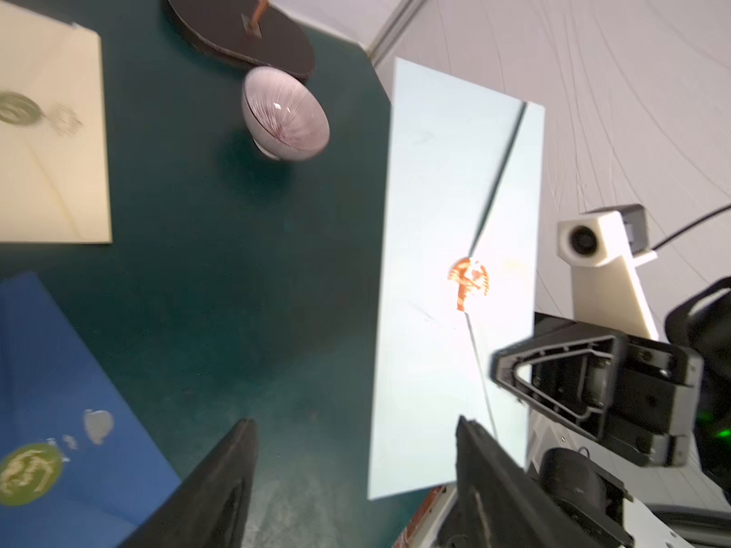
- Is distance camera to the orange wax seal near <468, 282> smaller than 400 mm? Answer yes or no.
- Yes
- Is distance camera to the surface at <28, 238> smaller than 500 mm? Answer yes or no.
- Yes
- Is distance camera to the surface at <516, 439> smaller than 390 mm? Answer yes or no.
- Yes
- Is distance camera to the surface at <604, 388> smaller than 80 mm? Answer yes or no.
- No
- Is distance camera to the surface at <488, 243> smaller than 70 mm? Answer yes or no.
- No
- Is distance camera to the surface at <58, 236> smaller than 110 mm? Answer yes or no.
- No
